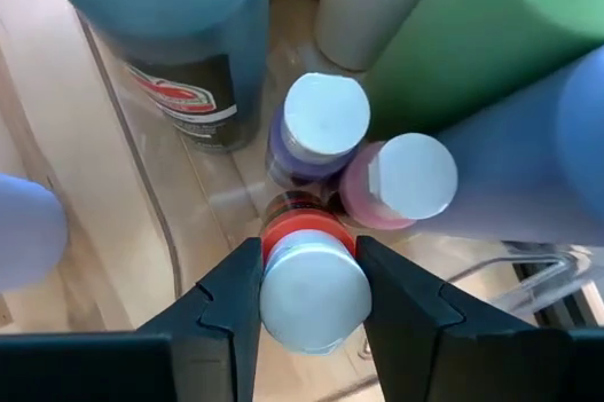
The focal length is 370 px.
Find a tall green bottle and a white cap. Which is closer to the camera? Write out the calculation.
Tall green bottle: at (483, 40), depth ≈ 10.5 cm
White cap: at (314, 291), depth ≈ 8.4 cm
Depths: 8.4 < 10.5
Closer to the camera: white cap
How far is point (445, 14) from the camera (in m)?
0.11
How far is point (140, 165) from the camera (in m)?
0.21
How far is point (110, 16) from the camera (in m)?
0.08
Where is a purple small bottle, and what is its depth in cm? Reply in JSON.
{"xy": [322, 116], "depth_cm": 11.2}
